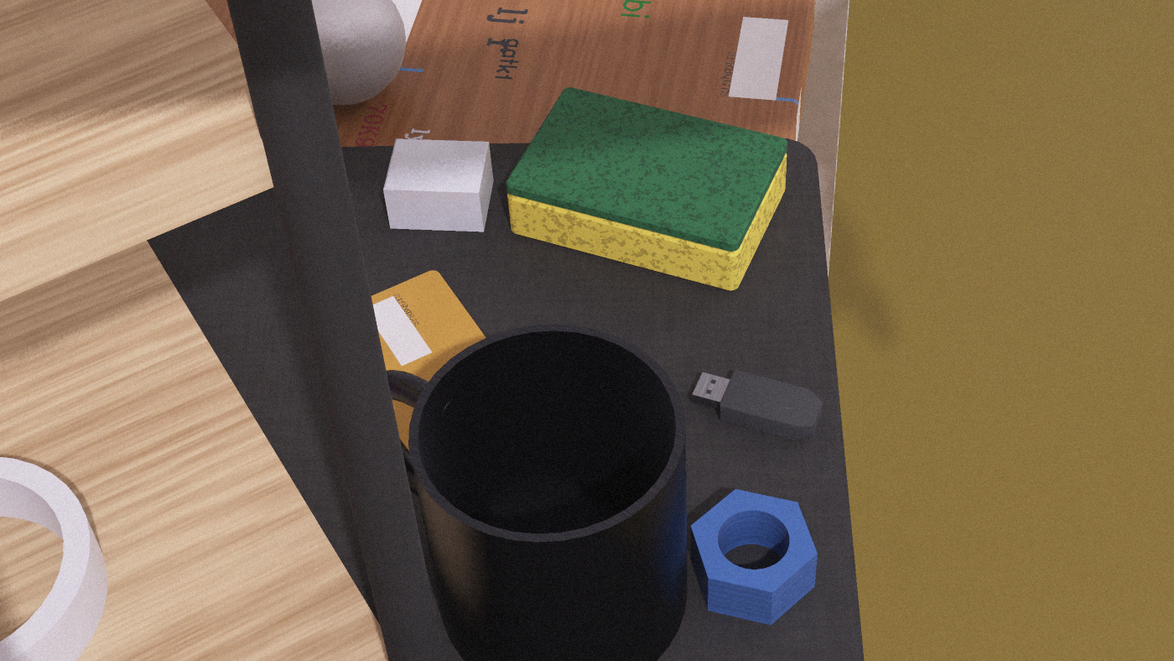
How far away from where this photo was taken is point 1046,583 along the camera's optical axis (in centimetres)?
149.5

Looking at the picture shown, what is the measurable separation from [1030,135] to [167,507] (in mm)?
1376

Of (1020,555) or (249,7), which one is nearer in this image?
(249,7)

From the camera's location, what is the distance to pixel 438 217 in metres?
0.746

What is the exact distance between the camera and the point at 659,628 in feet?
1.965

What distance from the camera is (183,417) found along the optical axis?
67.4 centimetres

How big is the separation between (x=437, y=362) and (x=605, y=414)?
0.110m

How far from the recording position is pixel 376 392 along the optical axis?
18.20 inches

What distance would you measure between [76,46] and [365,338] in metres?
0.097

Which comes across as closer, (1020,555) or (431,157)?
(431,157)

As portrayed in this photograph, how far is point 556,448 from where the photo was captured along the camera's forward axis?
63.7 centimetres

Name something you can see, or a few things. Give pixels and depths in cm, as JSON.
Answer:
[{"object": "sponge", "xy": [648, 187], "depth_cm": 72.2}, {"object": "mug", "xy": [550, 470], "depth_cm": 64.6}]

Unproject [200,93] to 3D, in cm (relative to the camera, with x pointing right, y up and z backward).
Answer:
(-8.8, 5.4, -41.1)

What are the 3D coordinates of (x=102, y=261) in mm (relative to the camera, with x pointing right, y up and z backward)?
(-196, 28, -730)

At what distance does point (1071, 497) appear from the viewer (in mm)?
1551

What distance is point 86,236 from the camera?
391 millimetres

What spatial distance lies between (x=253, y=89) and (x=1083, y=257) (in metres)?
1.458
